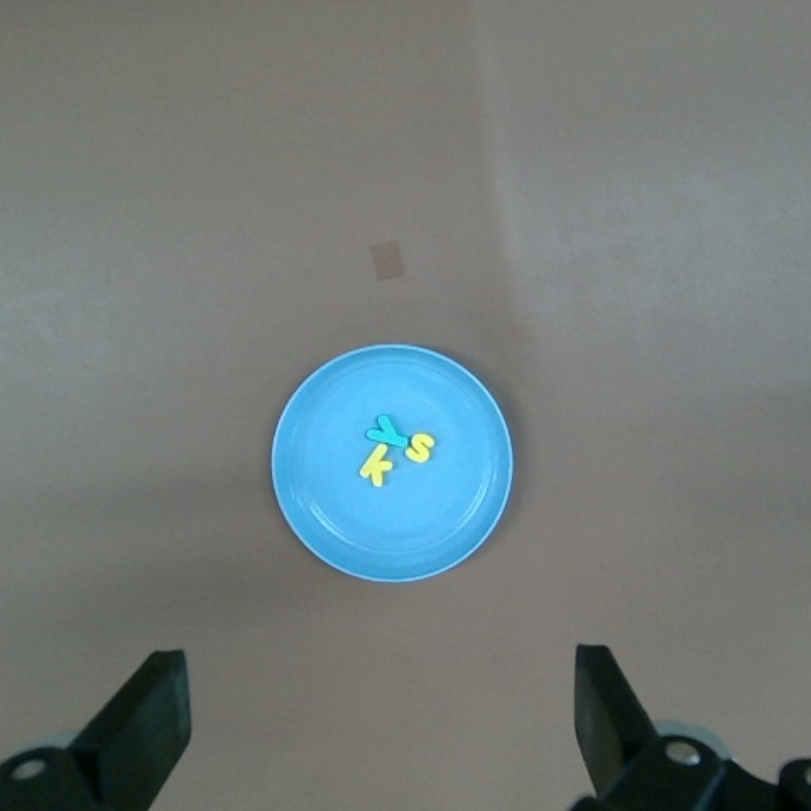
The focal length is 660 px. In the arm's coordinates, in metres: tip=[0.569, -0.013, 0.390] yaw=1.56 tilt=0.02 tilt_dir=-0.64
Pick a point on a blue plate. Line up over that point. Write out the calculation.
Blue plate: pixel (411, 527)
Where the gripper would land: (420, 437)
Gap right in the picture ≈ -0.009 m
Gap up in the picture ≈ -0.077 m
Picture right, in the arm's axes = (cos(yaw), sin(yaw)) = (cos(1.56), sin(1.56)) = (0.011, 1.000)
Picture up, in the arm's axes = (-sin(yaw), cos(yaw)) = (-1.000, 0.011)
Move = gap right * picture right + gap up * picture up = -0.009 * (0.011, 1.000) + (-0.077) * (-1.000, 0.011) = (0.077, -0.010) m
Target = tip + move = (0.569, -0.013) + (0.077, -0.010) = (0.646, -0.023) m
Distance to move = sqrt(0.077^2 + (-0.010)^2) = 0.078 m
Lined up before the move (within 0.02 m)? 0.078 >= 0.02, so no
